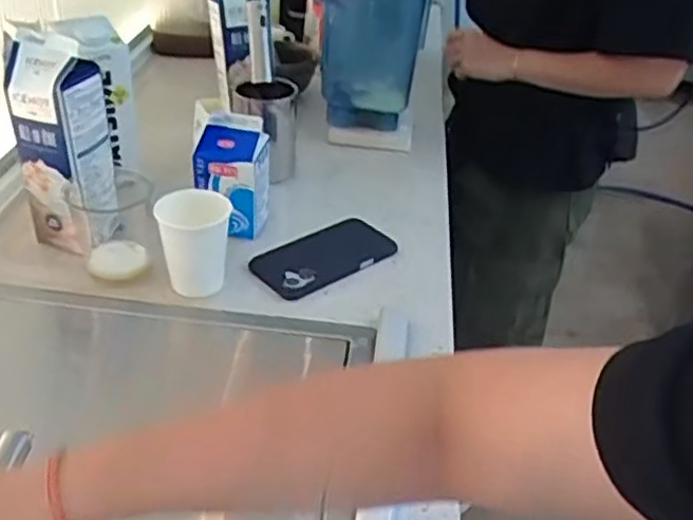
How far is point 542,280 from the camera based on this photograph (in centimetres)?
116.7

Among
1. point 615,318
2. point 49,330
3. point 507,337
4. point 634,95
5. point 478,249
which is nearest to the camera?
point 49,330

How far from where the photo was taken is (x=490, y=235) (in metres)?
1.10

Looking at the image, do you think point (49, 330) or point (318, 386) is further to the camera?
point (49, 330)

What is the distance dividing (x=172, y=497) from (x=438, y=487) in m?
0.13

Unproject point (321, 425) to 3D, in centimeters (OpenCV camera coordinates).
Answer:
(-1.2, 8.1, 36.3)

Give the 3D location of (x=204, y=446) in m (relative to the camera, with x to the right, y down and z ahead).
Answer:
(-0.071, 0.093, 0.367)

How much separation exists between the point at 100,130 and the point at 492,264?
622mm

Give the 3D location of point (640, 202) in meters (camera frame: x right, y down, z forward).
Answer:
(0.879, -0.172, 2.248)

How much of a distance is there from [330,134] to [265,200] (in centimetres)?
23.2

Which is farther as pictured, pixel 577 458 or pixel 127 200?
pixel 127 200

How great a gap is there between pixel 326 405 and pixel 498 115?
793 mm

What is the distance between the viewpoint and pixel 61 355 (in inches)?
33.45

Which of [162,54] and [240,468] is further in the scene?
[162,54]

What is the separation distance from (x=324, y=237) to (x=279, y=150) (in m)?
0.17

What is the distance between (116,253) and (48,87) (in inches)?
7.05

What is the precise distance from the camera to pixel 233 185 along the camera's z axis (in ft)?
2.64

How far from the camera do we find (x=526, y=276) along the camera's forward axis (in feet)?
3.79

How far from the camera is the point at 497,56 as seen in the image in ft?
3.36

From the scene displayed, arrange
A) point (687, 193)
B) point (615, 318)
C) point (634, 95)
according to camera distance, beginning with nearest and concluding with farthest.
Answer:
point (634, 95), point (615, 318), point (687, 193)

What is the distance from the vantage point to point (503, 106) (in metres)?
1.06

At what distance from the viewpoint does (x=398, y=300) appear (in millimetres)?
778

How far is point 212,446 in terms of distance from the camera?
36.7 cm
